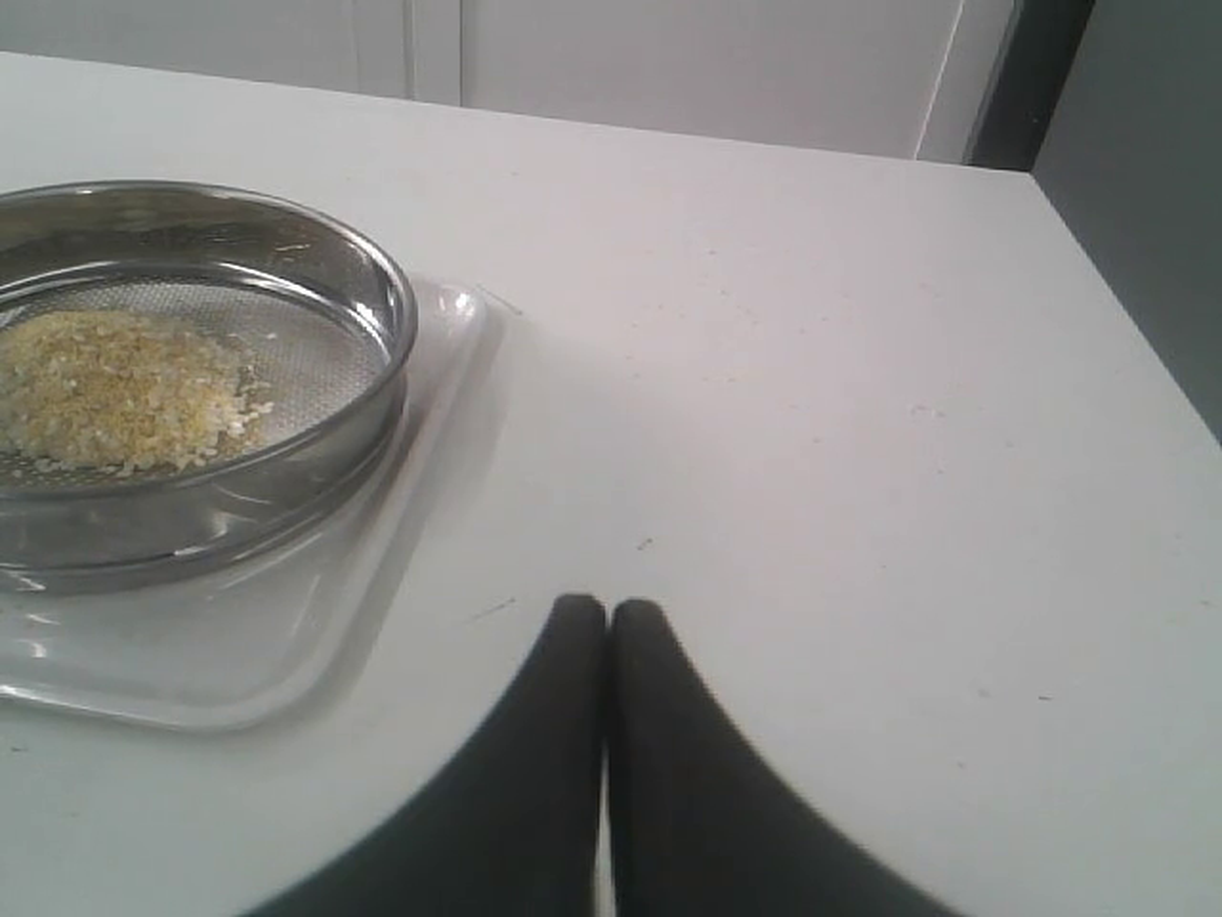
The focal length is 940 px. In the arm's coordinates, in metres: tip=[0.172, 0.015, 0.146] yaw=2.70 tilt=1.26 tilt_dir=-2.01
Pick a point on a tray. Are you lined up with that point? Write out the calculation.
Tray: at (214, 650)
Going straight down, the gripper lands: below the picture
Offset right in the picture ≈ -0.115 m
Offset up in the picture ≈ 0.113 m
Picture right, in the arm's axes = (cos(yaw), sin(yaw)) = (cos(2.70), sin(2.70)) = (-0.904, 0.427)
Picture up, in the arm's axes = (-sin(yaw), cos(yaw)) = (-0.427, -0.904)
Move = offset right · picture right + offset up · picture up = -0.115 · (-0.904, 0.427) + 0.113 · (-0.427, -0.904) = (0.056, -0.151) m
Target = tip + move = (0.172, 0.015) + (0.056, -0.151) = (0.228, -0.136) m
Distance to move = √(0.056² + (-0.151)²) = 0.161 m
Lined up (within 0.02 m)? 0.161 ≥ 0.02, so no
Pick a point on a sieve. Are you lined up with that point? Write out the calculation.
Sieve: at (270, 277)
Going straight down, the gripper lands: below the picture
Offset right in the picture ≈ -0.148 m
Offset up in the picture ≈ 0.303 m
Picture right, in the arm's axes = (cos(yaw), sin(yaw)) = (cos(2.70), sin(2.70)) = (-0.904, 0.427)
Picture up, in the arm's axes = (-sin(yaw), cos(yaw)) = (-0.427, -0.904)
Move = offset right · picture right + offset up · picture up = -0.148 · (-0.904, 0.427) + 0.303 · (-0.427, -0.904) = (0.004, -0.337) m
Target = tip + move = (0.172, 0.015) + (0.004, -0.337) = (0.176, -0.322) m
Distance to move = √(0.004² + (-0.337)²) = 0.337 m
Lined up (within 0.02 m)? 0.337 ≥ 0.02, so no
